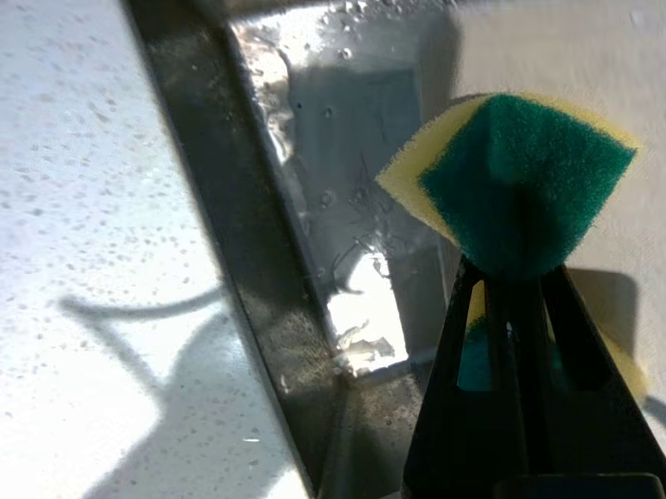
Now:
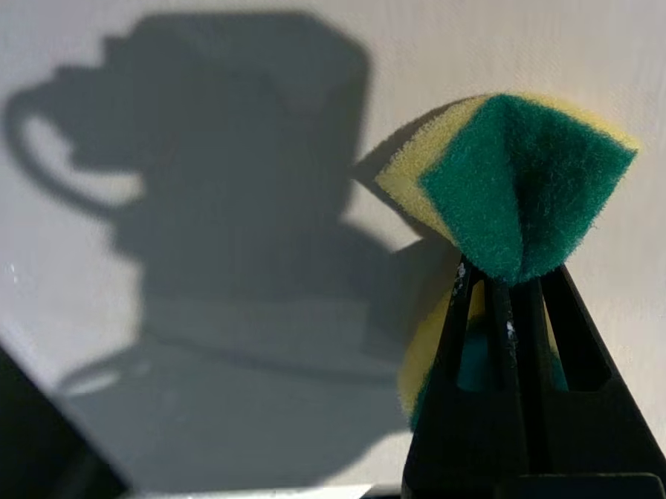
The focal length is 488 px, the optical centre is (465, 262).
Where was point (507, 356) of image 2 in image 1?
on the gripper
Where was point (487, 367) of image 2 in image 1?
on the gripper
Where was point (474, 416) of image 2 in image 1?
on the gripper
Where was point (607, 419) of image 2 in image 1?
on the gripper
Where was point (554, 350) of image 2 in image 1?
on the gripper
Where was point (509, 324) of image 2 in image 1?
on the gripper
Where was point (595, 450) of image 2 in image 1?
on the gripper
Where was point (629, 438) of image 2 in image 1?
on the gripper
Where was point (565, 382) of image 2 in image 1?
on the gripper
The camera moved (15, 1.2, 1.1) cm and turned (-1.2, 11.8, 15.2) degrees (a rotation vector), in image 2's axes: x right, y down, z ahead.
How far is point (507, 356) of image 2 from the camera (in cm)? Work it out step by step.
In image 1: it moves with the camera, so can't triangulate
Estimated depth ≈ 9.0 cm
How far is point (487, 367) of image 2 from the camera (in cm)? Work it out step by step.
In image 1: it moves with the camera, so can't triangulate
Estimated depth ≈ 9.4 cm
